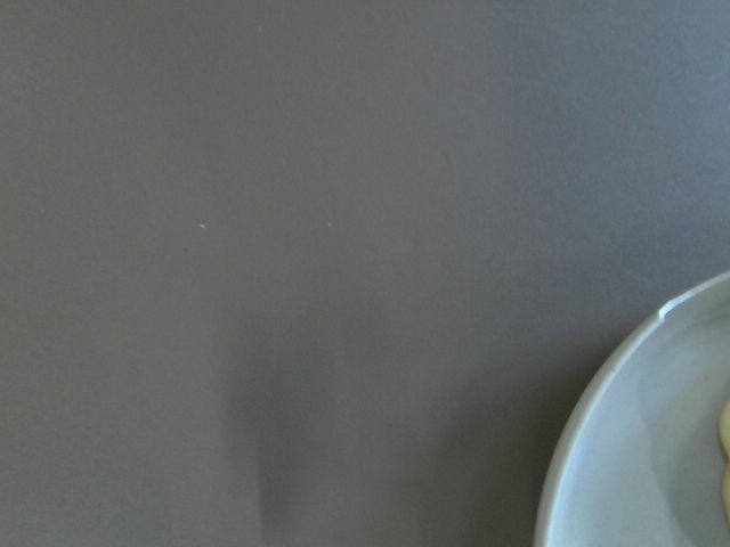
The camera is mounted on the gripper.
<question>Let me know the depth of the spot at (294, 149). Use meters. Tell me briefly.</question>
<answer>Approximately 0.153m.</answer>
<question>The spot at (31, 381) is how far from the camera, in meters? Tell me briefly.</question>
<answer>0.136m or so.</answer>
<question>Estimate depth: the spot at (294, 98). Use meters. Tell me briefly.</question>
<answer>Roughly 0.154m.</answer>
<question>Q: distance between the spot at (45, 90) and the spot at (173, 489), in meters? Tell me briefly.</question>
<answer>That's roughly 0.112m.</answer>
<question>Calculate the distance from the spot at (621, 51) to the spot at (31, 381). Use meters. Tell me briefly.</question>
<answer>Roughly 0.201m in a straight line.</answer>
<question>the depth at the spot at (394, 130), in meters? Tell me briefly.</question>
<answer>The camera is 0.158m from the spot at (394, 130).</answer>
<question>Less than 0.09m between the lens and the spot at (621, 51)?</question>
<answer>no</answer>
<question>What is the distance between the camera and the spot at (45, 90), in meters? Tell me briefly.</question>
<answer>Depth: 0.141m.</answer>
